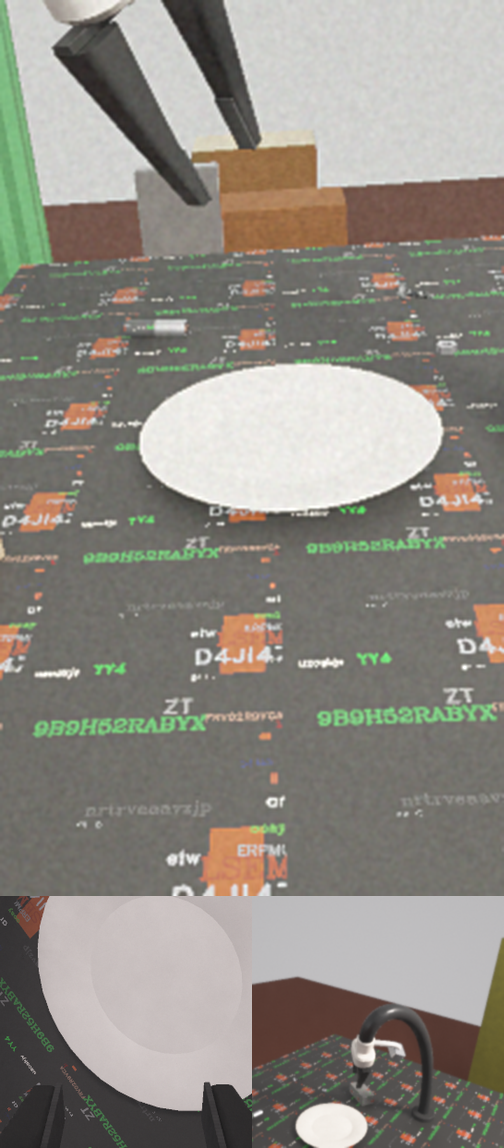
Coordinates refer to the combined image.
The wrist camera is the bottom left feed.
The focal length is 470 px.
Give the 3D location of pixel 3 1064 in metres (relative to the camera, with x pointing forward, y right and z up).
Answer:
(0.540, -0.141, -0.049)

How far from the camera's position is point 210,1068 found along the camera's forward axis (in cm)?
40.3

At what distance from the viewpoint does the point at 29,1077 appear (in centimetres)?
52.8

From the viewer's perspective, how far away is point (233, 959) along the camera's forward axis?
364 mm

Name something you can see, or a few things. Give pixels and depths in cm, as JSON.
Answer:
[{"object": "plate", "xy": [173, 966], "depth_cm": 39.1}]

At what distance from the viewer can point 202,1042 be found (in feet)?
1.323

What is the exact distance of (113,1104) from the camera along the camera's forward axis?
48.3 centimetres

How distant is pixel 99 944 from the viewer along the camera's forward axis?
0.417m

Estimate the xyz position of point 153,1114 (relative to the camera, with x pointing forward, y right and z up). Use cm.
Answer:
(46.3, 2.8, -9.1)

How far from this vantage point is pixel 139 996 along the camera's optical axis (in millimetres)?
417

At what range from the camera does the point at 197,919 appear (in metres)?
0.366
